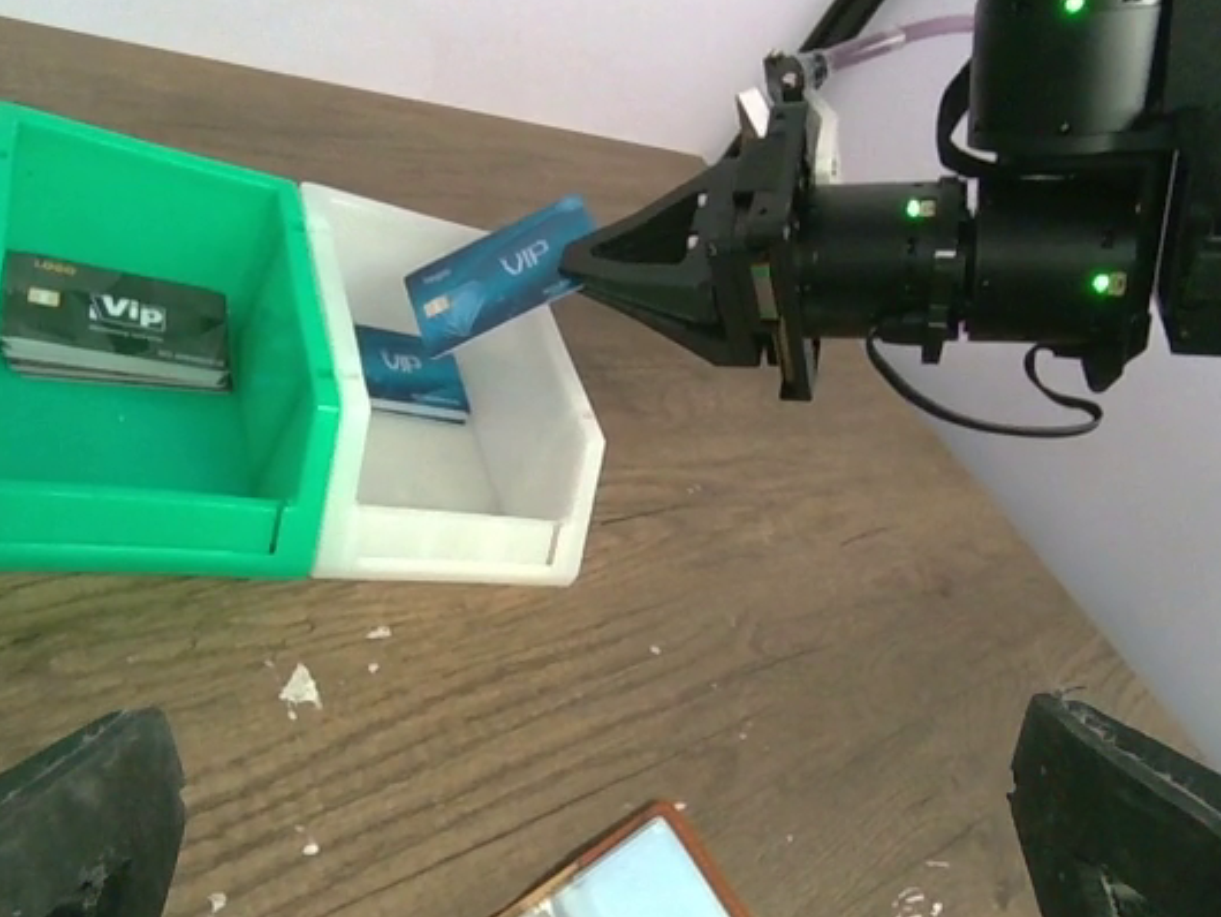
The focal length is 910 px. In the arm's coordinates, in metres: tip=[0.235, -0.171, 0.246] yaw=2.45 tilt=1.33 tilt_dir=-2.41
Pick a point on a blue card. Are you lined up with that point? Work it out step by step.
Blue card: pixel (503, 270)
Spot straight below the gripper: below the image
Offset right in the image ≈ 0.020 m
Offset up in the image ≈ 0.281 m
Image right, in the arm's axes = (cos(yaw), sin(yaw)) = (cos(2.45), sin(2.45)) = (-0.770, 0.638)
Image up, in the arm's axes = (-sin(yaw), cos(yaw)) = (-0.638, -0.770)
Move = offset right * image right + offset up * image up = 0.020 * (-0.770, 0.638) + 0.281 * (-0.638, -0.770) = (-0.195, -0.204) m
Goal = tip + move = (0.235, -0.171) + (-0.195, -0.204) = (0.040, -0.375) m
Distance to move = sqrt((-0.195)^2 + (-0.204)^2) = 0.282 m
Lined up (within 0.02 m)? 0.282 >= 0.02, so no
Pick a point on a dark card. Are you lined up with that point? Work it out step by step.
Dark card: pixel (111, 316)
Spot straight below the gripper: below the image
Offset right in the image ≈ -0.119 m
Offset up in the image ≈ 0.278 m
Image right, in the arm's axes = (cos(yaw), sin(yaw)) = (cos(2.45), sin(2.45)) = (-0.770, 0.638)
Image up, in the arm's axes = (-sin(yaw), cos(yaw)) = (-0.638, -0.770)
Move = offset right * image right + offset up * image up = -0.119 * (-0.770, 0.638) + 0.278 * (-0.638, -0.770) = (-0.086, -0.290) m
Goal = tip + move = (0.235, -0.171) + (-0.086, -0.290) = (0.149, -0.461) m
Distance to move = sqrt((-0.086)^2 + (-0.290)^2) = 0.302 m
Lined up (within 0.02 m)? 0.302 >= 0.02, so no
